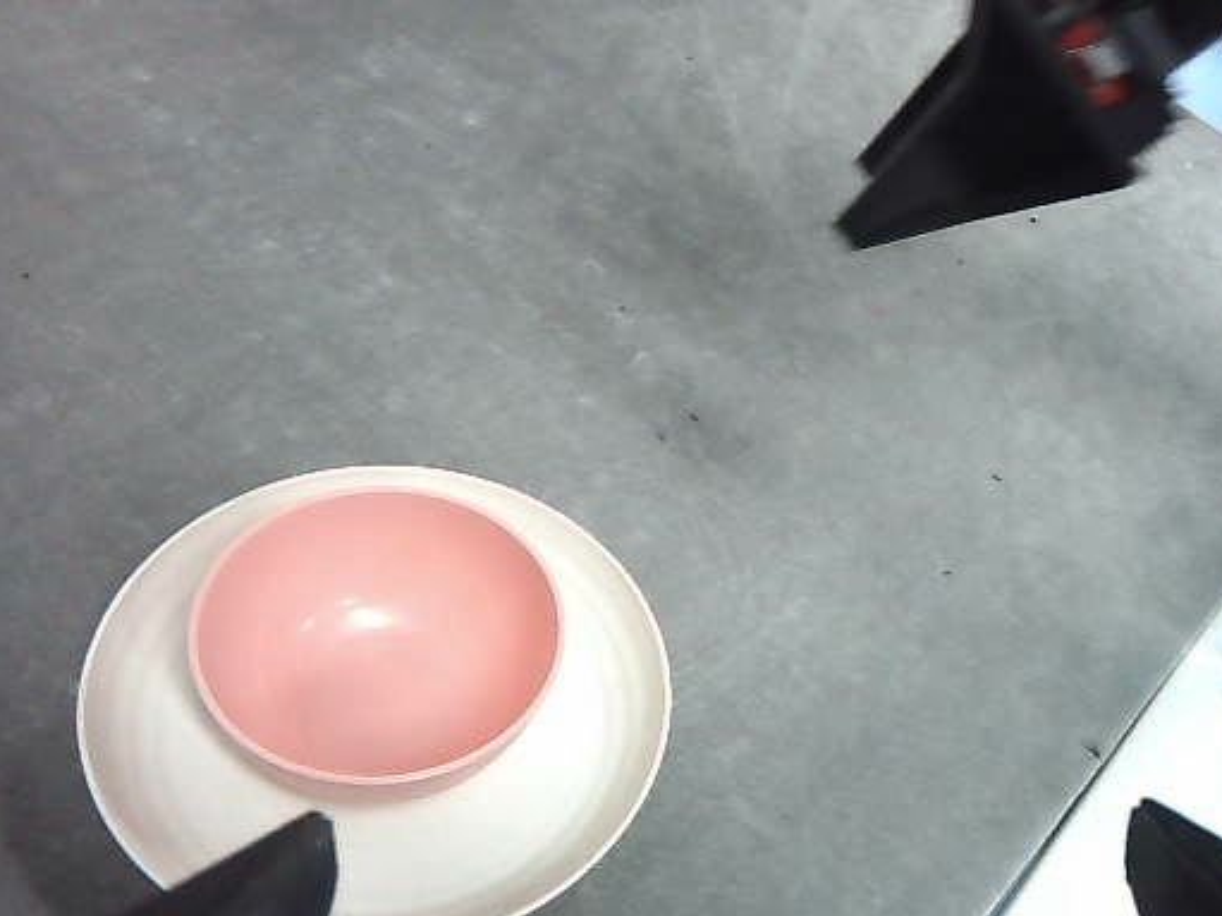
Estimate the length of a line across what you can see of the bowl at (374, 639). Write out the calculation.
Actual span: about 12.1 cm
Edges: (190, 637), (560, 637)
Apparent span = 560 - 190 = 370 px
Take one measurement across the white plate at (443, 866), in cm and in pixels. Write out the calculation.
Actual span: about 19.3 cm
Edges: (115, 596), (638, 810)
Apparent span = sqrt((638 - 115)^2 + (810 - 596)^2) = 565 px
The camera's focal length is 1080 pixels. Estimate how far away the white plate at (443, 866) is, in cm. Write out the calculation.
Distance = focal length * actual span / apparent span = 1080 * 19.3 / 565 = 36.9 cm
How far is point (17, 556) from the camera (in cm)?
41.3
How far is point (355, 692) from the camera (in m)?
0.41
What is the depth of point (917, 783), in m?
0.45
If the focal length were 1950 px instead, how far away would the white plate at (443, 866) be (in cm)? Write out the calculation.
Distance = focal length * actual span / apparent span = 1950 * 19.3 / 565 = 66.6 cm
